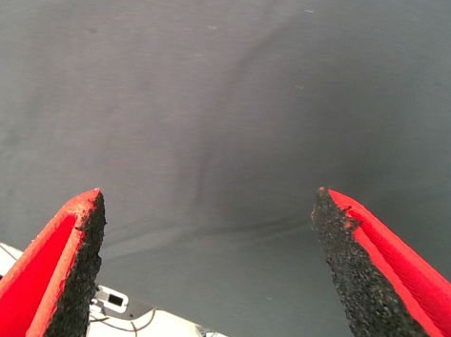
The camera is 0.182 m above the table.
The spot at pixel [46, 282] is 0.129 m above the table.
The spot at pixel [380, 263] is 0.115 m above the table.
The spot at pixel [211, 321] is 0.000 m above the table.
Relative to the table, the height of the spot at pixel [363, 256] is 0.112 m.
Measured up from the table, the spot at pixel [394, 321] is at 0.123 m.
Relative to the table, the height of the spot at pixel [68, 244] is 0.122 m.
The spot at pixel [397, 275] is 0.116 m above the table.
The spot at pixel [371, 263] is 0.115 m above the table.
